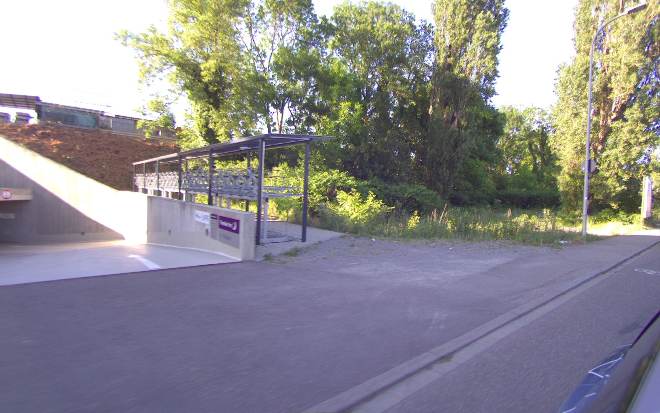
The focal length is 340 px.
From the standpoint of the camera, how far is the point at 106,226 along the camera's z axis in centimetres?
2128

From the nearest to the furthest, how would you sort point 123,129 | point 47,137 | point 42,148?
point 42,148, point 47,137, point 123,129

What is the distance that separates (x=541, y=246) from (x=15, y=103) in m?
45.2

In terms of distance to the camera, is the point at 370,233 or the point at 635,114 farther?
the point at 635,114

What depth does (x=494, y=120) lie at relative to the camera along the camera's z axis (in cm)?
4984

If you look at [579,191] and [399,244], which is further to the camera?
[579,191]

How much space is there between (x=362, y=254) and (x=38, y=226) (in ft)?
76.8

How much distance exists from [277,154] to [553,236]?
25870 millimetres

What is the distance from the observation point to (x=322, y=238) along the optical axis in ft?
35.8

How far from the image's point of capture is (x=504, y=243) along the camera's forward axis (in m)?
11.0

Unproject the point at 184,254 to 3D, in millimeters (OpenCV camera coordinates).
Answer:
(-3320, 1173, 7999)

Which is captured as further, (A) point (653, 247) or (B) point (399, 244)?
(A) point (653, 247)

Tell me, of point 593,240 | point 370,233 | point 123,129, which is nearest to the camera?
point 370,233

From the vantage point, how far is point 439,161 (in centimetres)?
3606

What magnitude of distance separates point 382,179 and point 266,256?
2357cm

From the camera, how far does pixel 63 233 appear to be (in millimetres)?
21651

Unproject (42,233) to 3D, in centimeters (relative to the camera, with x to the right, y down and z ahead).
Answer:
(-1814, 189, 2185)

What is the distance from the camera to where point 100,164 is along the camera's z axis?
2828 cm

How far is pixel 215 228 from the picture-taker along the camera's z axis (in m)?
8.47

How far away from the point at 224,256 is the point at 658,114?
101 feet

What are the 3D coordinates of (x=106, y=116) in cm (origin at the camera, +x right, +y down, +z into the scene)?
(-2275, -862, 3549)

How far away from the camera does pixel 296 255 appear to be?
8.06 meters

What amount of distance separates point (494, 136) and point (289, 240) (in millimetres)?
50304
